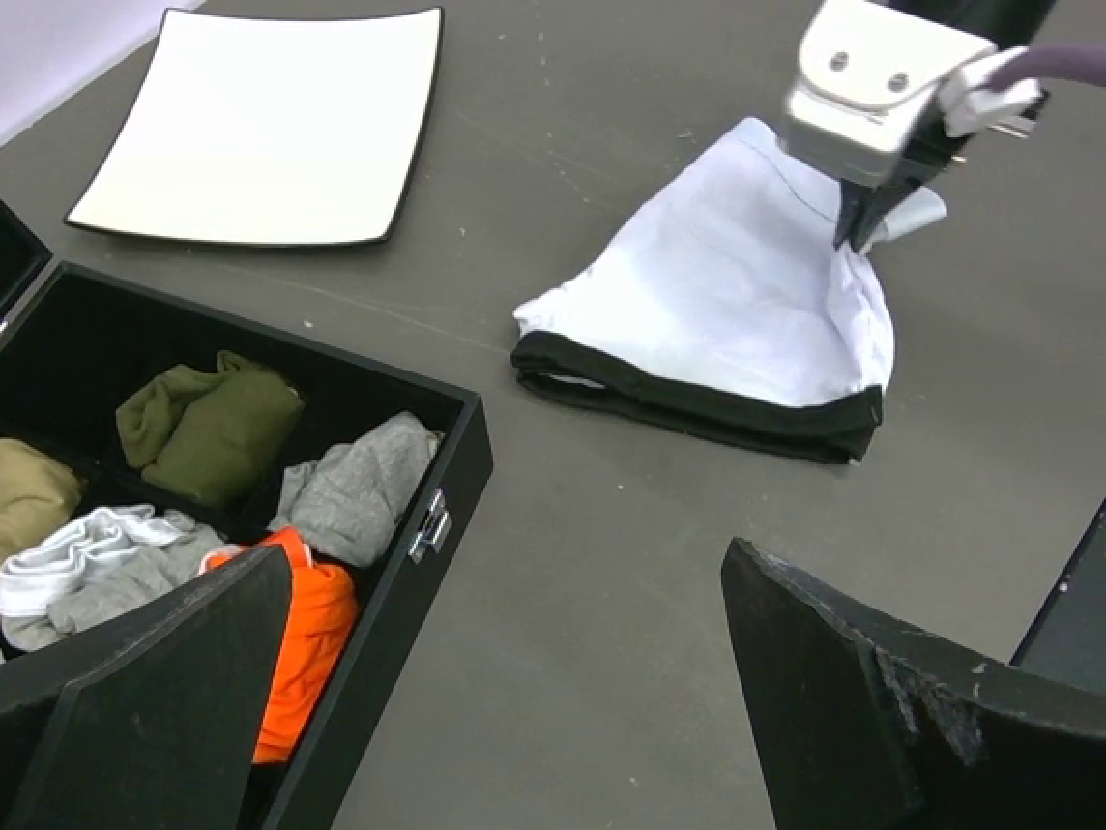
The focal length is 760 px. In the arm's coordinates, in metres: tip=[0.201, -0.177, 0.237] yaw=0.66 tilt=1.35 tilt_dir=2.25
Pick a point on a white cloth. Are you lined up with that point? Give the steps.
White cloth: at (722, 289)
Going straight down, the gripper lands at: (548, 729)
Gap right in the image ≈ 0.104 m
Gap up in the image ≈ 0.235 m
Image right, in the arm's axes = (cos(yaw), sin(yaw)) = (cos(0.66), sin(0.66)) = (0.790, 0.613)
Image up, in the arm's axes = (-sin(yaw), cos(yaw)) = (-0.613, 0.790)
Move = gap right · image right + gap up · image up = 0.104 · (0.790, 0.613) + 0.235 · (-0.613, 0.790) = (-0.062, 0.249) m
Goal = tip + move = (0.201, -0.177) + (-0.062, 0.249) = (0.139, 0.072) m
Distance to move = √((-0.062)² + 0.249²) = 0.257 m
Lined up (within 0.02 m)? 0.257 ≥ 0.02, so no
